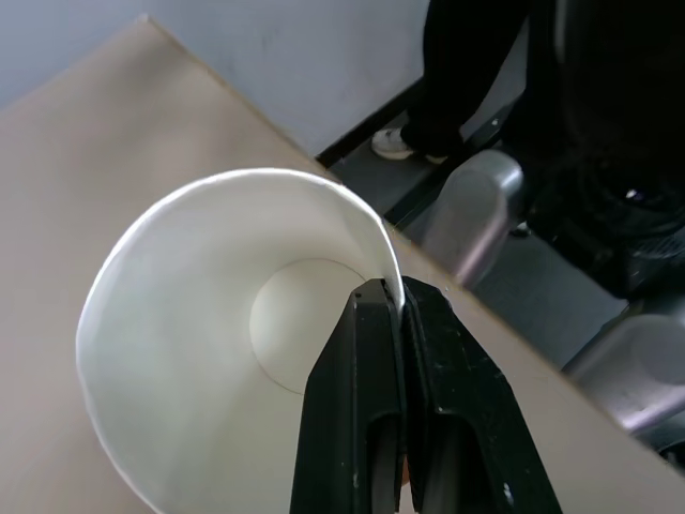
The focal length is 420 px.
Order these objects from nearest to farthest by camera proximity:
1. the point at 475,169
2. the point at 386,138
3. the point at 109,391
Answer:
the point at 109,391, the point at 475,169, the point at 386,138

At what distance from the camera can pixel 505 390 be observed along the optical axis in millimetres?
63

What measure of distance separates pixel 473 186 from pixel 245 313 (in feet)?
1.155

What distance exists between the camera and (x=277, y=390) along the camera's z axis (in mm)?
143

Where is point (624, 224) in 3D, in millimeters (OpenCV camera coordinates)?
(269, -33, 399)

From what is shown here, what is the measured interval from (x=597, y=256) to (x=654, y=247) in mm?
53

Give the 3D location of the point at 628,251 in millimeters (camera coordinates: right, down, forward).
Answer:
(284, -8, 416)

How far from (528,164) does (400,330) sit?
43.7 cm

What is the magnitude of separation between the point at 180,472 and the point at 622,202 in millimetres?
426

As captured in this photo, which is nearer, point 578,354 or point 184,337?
point 184,337

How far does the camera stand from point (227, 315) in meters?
0.139

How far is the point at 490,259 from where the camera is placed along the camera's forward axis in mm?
482

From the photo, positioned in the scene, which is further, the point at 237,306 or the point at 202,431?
the point at 237,306

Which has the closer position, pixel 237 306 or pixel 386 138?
pixel 237 306

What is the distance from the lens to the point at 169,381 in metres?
0.106

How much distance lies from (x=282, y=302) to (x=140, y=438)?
0.067 m

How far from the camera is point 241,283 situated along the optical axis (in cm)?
13.9

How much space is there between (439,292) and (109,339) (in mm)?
69

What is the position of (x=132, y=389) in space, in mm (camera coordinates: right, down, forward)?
(-46, 29, 93)

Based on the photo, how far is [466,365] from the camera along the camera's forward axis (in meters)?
0.065

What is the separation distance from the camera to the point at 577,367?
0.508m

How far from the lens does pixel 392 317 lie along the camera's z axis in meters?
0.076

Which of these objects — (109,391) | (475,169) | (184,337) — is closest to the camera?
(109,391)
